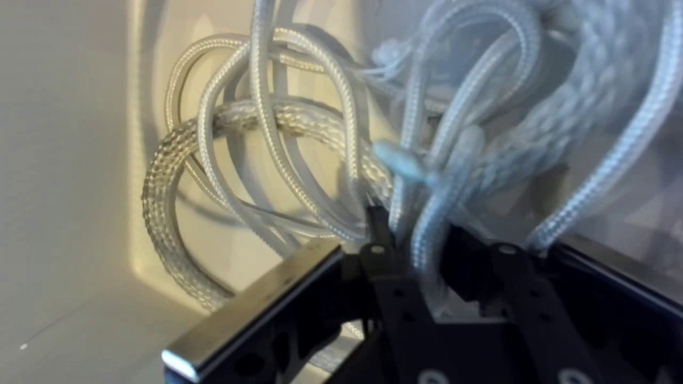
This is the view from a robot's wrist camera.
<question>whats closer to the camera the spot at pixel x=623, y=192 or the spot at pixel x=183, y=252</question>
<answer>The spot at pixel x=623, y=192</answer>
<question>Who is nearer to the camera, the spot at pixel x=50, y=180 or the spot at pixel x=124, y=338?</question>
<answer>The spot at pixel x=50, y=180</answer>
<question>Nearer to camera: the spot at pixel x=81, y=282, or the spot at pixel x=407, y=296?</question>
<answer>The spot at pixel x=407, y=296</answer>
